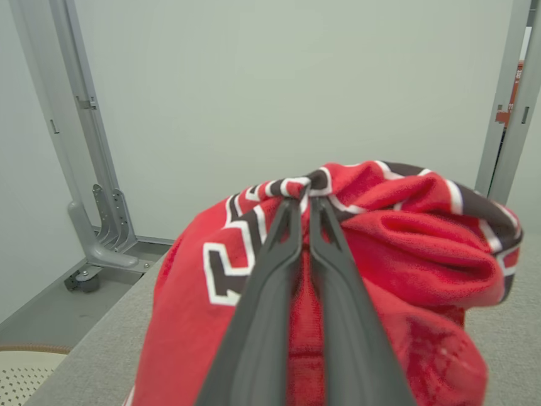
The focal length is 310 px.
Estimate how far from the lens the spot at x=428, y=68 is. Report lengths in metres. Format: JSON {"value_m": 0.58}
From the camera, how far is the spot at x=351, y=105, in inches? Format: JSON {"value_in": 26}
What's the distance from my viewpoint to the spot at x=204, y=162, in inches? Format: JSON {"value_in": 33}
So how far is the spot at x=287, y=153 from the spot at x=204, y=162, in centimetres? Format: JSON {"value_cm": 23}
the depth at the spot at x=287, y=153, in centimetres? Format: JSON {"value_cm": 74}
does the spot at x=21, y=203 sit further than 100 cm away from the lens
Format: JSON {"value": false}
